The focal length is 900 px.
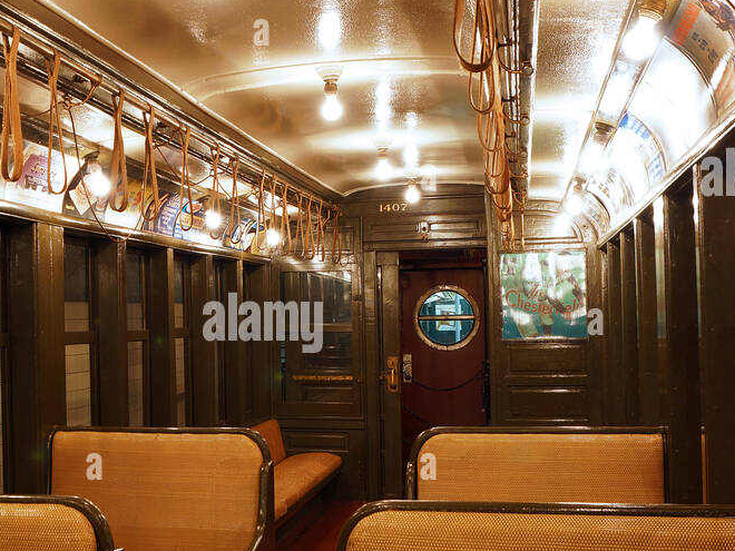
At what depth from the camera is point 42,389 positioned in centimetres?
479

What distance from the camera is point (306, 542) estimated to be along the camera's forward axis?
776 centimetres

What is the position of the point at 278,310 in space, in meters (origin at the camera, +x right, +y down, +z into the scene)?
(-0.93, 0.36, 9.44)

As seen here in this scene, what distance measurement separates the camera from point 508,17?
3.52 m

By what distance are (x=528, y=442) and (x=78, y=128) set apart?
302 cm

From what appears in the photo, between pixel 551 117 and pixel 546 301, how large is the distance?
3709 mm

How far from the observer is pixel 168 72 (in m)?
5.00

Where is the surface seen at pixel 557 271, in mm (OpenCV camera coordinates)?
(1876, -21, 9411)

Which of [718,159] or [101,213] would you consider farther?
[101,213]

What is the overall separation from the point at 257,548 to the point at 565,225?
616 centimetres

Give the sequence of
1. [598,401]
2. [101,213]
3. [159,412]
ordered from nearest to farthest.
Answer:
[101,213], [159,412], [598,401]

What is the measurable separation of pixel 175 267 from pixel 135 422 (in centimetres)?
150

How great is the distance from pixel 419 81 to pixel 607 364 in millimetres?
3821

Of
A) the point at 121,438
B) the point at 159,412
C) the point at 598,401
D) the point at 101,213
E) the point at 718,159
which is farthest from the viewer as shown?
the point at 598,401

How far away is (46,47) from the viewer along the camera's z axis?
3.79 meters

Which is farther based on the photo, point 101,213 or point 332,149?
point 332,149

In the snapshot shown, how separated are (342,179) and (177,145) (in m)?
3.39

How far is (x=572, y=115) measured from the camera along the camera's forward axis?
583 cm

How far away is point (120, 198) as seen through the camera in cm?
397

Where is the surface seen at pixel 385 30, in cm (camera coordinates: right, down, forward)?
(7, -117, 456)

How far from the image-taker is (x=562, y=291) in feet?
30.7

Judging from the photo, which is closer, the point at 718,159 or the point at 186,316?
the point at 718,159

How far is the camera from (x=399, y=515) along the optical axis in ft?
7.34
